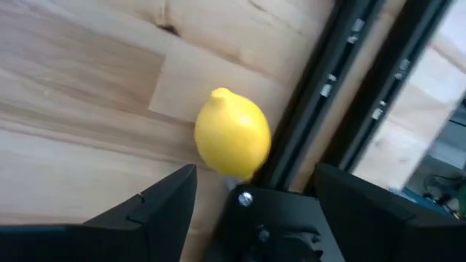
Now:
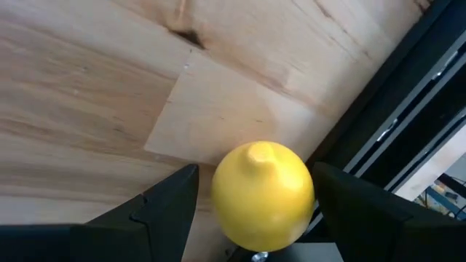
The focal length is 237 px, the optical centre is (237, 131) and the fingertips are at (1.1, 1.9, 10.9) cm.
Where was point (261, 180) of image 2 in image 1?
[219, 109]
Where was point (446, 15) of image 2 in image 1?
[350, 0]
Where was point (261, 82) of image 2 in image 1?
[225, 58]
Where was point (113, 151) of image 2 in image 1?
[128, 109]
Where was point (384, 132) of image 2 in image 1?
[325, 87]
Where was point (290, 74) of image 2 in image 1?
[244, 52]
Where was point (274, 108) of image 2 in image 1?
[238, 77]
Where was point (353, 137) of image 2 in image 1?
[305, 97]
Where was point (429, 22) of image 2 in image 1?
[338, 8]
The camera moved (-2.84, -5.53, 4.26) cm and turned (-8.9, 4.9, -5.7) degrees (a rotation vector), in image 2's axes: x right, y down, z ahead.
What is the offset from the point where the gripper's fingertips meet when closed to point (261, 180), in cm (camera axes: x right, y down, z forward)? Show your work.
Same point in image 1: (219, 109)
Lens distortion: small
Without the rotation = (219, 109) rotated by (8.9, -4.9, 5.7) degrees = (202, 68)
Shift in y = 68 - 180 = -112 px
Pixels from centre = 68 - 131 = -63 px
Depth = (focal length * move down - pixels from centre * move ahead) / shift = (237 * (-5.53) - (-63) * 4.26) / (-112) = (-1310.61 - (-268.38)) / (-112) = -1042.23 / (-112) = 9.3 cm
Right of the camera = (x - centre x) * depth / focal length = (261 - 237) * 9.3 / 237 = 0.9 cm
Down from the camera = (y - centre y) * depth / focal length = (180 - 131) * 9.3 / 237 = 1.9 cm
From the fingertips = (right, down, depth) - fingertips = (0.9, 1.9, 9.3) - (1.1, 1.9, 10.9) = (-0.2, 0.0, -1.6) cm
Between the fingers? yes
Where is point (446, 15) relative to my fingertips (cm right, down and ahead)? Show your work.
Same point in image 1: (350, 0)
Lens distortion: small
Without the rotation = (350, 0) rotated by (8.9, -4.9, 5.7) degrees = (351, -34)
Shift in x = 351 - 446 = -95 px
Pixels from centre = 351 - 237 = 114 px
Depth = (focal length * move right - pixels from centre * move ahead) / shift = (237 * (-2.84) - 114 * 4.26) / (-95) = (-673.08 - 485.64) / (-95) = -1158.72 / (-95) = 12.2 cm
Right of the camera = (x - centre x) * depth / focal length = (446 - 237) * 12.2 / 237 = 10.8 cm
Down from the camera = (y - centre y) * depth / focal length = (15 - 131) * 12.2 / 237 = -6.0 cm
From the fingertips = (right, down, depth) - fingertips = (10.8, -6.0, 12.2) - (1.1, 1.9, 10.9) = (9.7, -7.9, 1.3) cm
Between the fingers? no
